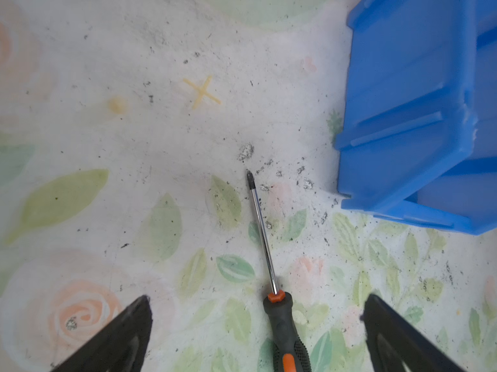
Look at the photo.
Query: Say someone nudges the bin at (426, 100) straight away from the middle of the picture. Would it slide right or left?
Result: Right.
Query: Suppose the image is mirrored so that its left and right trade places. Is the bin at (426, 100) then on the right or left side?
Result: Left.
